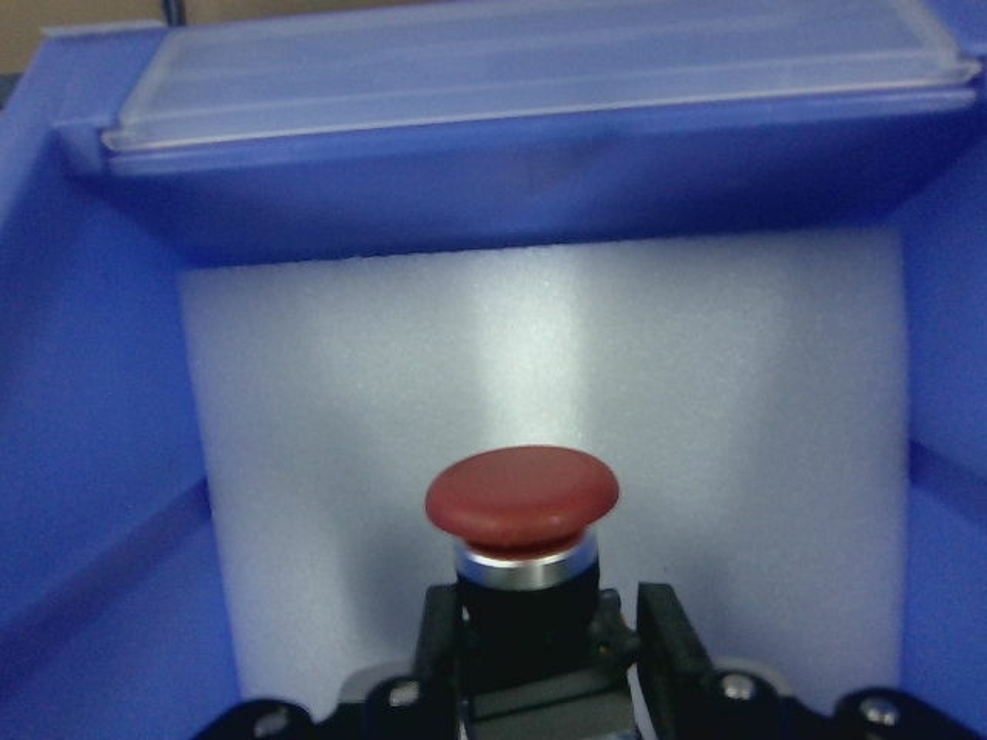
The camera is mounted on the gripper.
Tell me how the hand must move, in its own frame, to be at the red button at (520, 492). Reply in plain English.
Answer: Move 0.7 cm to the left, 3.4 cm up and 1.0 cm back.
